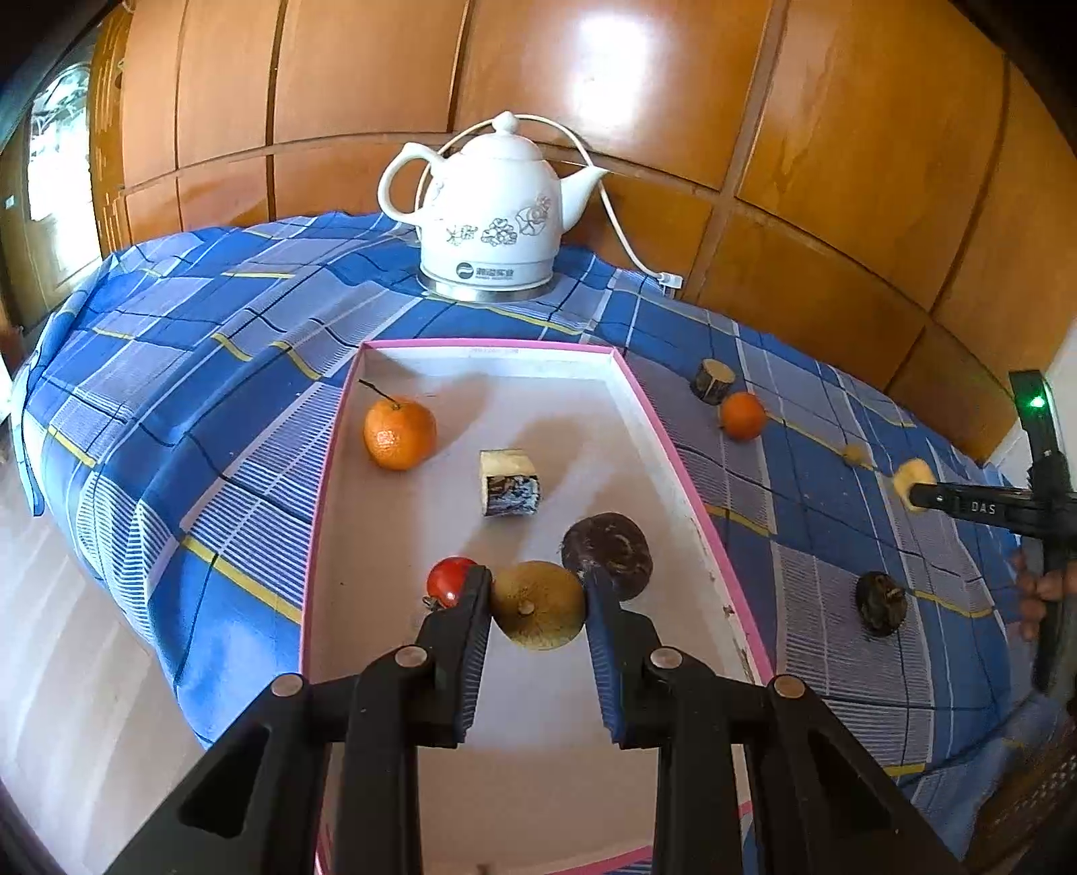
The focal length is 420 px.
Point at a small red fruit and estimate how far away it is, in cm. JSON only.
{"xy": [449, 578], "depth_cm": 16.1}
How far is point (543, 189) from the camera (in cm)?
33.0
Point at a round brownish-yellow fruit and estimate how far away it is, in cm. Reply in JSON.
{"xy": [536, 606], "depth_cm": 10.2}
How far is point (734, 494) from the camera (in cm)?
26.1
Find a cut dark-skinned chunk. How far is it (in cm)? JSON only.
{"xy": [509, 485], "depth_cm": 19.3}
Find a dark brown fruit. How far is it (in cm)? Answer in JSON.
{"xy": [609, 549], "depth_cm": 18.0}
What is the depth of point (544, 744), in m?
0.141
